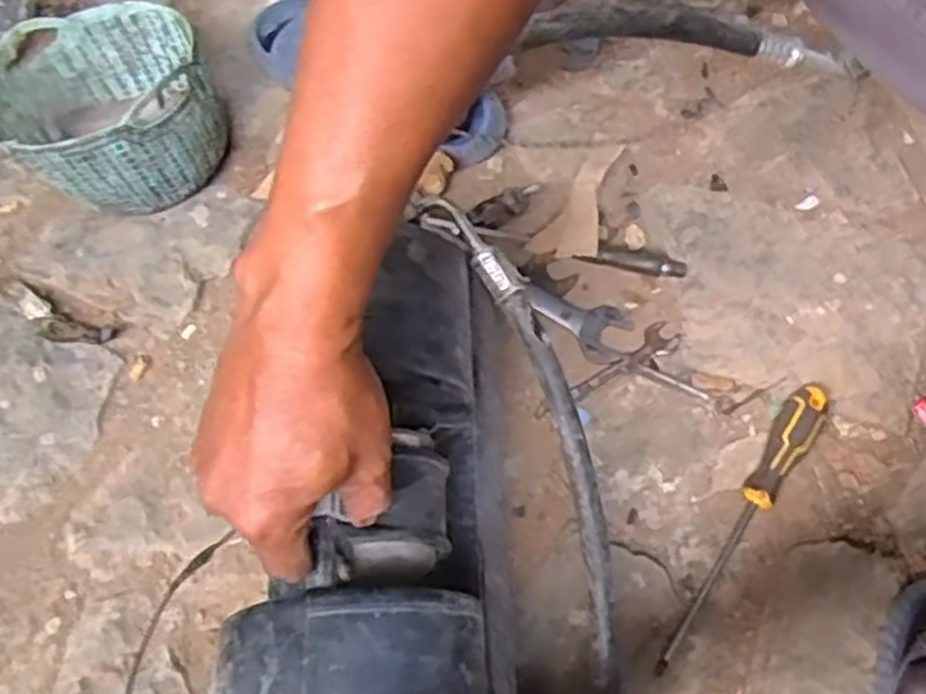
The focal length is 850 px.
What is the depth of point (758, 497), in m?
0.656
